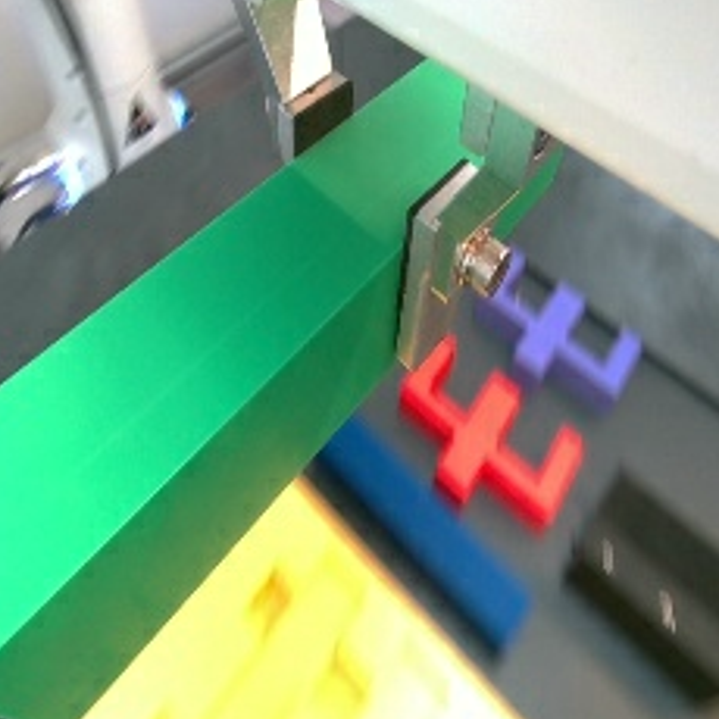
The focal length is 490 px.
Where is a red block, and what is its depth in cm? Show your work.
Position in the image: (476, 451)
Endpoints: (447, 490), (521, 397)
Apparent span = sqrt((521 - 447)^2 + (490 - 397)^2) = 119 px
Real span: about 10.3 cm
Distance = focal length * real span / apparent span = 490 * 10.3 / 119 = 42.4 cm
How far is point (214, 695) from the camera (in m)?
0.32
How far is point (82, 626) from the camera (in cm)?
10.0
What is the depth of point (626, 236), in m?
0.54
